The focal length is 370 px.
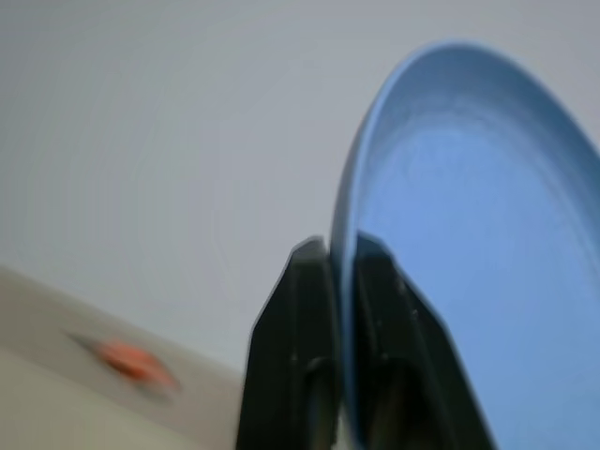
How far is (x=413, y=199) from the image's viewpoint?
0.133 m

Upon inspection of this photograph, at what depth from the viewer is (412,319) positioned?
6.6cm

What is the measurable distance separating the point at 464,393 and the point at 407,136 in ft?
0.313

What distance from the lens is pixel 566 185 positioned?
190 mm

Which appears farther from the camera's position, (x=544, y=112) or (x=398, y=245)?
(x=544, y=112)

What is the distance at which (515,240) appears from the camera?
16.5 centimetres

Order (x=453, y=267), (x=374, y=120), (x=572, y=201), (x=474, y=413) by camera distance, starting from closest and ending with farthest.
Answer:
(x=474, y=413) < (x=374, y=120) < (x=453, y=267) < (x=572, y=201)

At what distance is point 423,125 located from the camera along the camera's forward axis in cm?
14.0

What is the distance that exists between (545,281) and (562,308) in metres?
0.015

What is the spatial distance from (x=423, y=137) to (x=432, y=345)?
0.096 metres

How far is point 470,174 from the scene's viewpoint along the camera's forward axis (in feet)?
0.509

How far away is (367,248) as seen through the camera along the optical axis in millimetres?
77

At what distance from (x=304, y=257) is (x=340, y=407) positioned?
1.14 inches

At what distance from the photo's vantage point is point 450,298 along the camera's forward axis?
129mm

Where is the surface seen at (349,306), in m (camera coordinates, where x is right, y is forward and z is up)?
(0.011, 0.073, -0.016)

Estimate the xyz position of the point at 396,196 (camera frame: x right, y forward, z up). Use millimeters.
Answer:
(35, 128, 10)

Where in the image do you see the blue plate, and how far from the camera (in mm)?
[478, 244], 148 mm

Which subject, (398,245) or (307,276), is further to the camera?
(398,245)
